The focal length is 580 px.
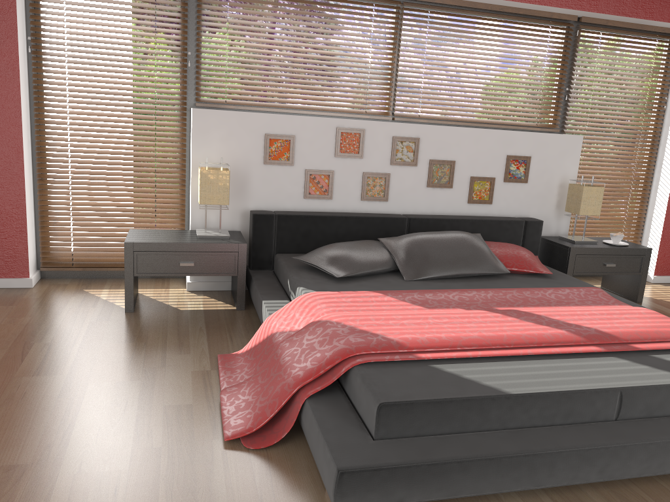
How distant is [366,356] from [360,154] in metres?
2.13

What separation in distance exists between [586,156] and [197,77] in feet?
10.5

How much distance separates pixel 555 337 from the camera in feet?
7.94

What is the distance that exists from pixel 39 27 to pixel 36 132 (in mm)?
650

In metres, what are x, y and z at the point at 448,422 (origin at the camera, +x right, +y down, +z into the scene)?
(0.37, 0.57, 1.92)

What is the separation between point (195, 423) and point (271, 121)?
86.1 inches

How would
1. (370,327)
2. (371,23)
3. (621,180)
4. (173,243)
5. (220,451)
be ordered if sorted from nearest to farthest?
(220,451), (370,327), (173,243), (371,23), (621,180)

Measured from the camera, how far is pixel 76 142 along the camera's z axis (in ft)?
12.4

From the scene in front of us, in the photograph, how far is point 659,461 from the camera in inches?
78.2

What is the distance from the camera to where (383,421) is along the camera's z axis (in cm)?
185

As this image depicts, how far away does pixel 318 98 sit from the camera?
4.13 meters

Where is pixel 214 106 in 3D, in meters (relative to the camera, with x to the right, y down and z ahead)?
(-0.82, -0.98, 3.95)

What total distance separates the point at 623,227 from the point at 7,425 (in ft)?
15.7

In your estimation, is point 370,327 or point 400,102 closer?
point 370,327

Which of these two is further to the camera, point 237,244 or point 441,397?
point 237,244

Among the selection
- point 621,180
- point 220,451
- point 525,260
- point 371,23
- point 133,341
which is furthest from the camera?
point 621,180

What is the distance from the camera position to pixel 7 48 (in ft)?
11.2

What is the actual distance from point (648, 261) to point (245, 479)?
360 cm

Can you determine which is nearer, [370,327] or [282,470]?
[282,470]

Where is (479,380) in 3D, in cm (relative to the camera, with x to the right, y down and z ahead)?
(51, 46, 206)

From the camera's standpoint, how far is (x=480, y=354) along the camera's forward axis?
2.25 metres

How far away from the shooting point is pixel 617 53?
4.66m

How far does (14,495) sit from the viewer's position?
5.78ft
